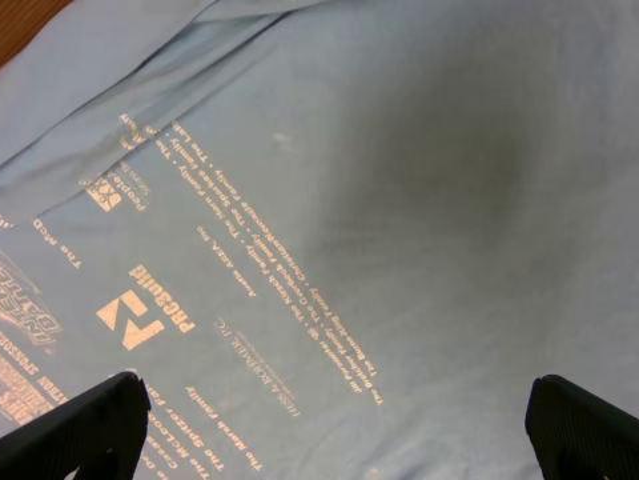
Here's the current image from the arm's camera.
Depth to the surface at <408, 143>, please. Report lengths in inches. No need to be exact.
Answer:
Estimated at 9 in.
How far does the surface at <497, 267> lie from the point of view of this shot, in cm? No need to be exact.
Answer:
Its depth is about 24 cm.
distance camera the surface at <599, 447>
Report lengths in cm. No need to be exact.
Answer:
It's 7 cm away.
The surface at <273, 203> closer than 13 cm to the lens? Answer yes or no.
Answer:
No.
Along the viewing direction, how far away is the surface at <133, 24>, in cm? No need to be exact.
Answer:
Estimated at 24 cm.
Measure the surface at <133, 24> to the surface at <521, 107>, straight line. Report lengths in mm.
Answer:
roughly 213 mm
